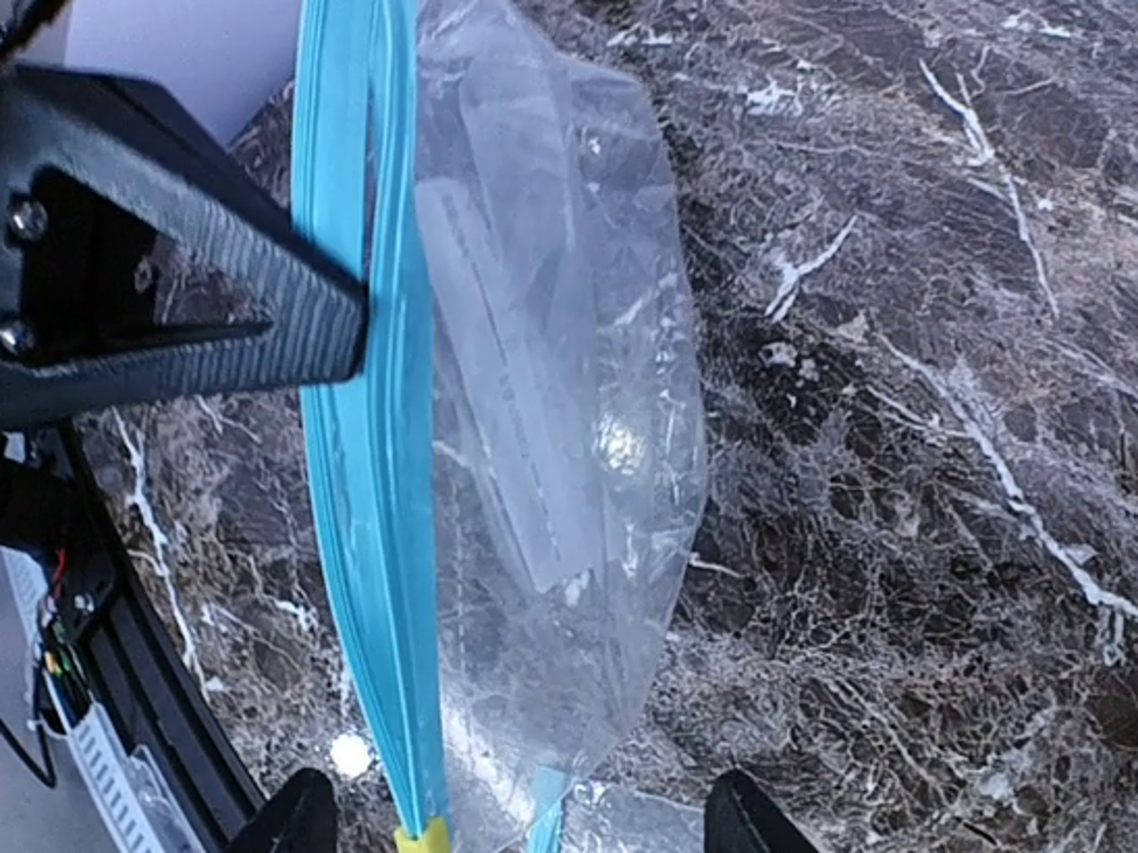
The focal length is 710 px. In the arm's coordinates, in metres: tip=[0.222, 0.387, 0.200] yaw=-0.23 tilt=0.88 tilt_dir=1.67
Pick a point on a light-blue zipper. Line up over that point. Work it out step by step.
Light-blue zipper: at (368, 424)
Where the gripper would land: (701, 744)
Offset right in the picture ≈ -0.023 m
Offset up in the picture ≈ 0.060 m
Picture right, in the arm's axes = (cos(yaw), sin(yaw)) = (cos(-0.23), sin(-0.23)) = (0.974, -0.228)
Picture up, in the arm's axes = (-sin(yaw), cos(yaw)) = (0.228, 0.974)
Move = offset right * picture right + offset up * picture up = -0.023 * (0.974, -0.228) + 0.060 * (0.228, 0.974) = (-0.009, 0.064) m
Goal = tip + move = (0.222, 0.387) + (-0.009, 0.064) = (0.213, 0.451) m
Distance to move = sqrt((-0.009)^2 + 0.064^2) = 0.065 m
Lined up before moving (within 0.02 m)? 0.065 >= 0.02, so no
